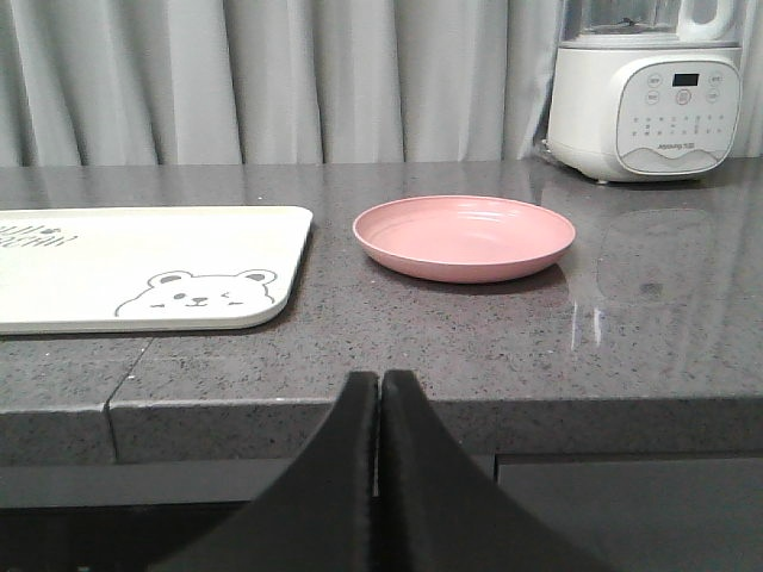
What is the fingertip distance to the bear drawing? -> approx. 37.2 centimetres
How far forward along the approach axis does the pink plate sit relative to the gripper's fingertips? -> approx. 42.8 centimetres
The pink plate, left or right of the fingertips, and how much? -> 6.6 centimetres to the right
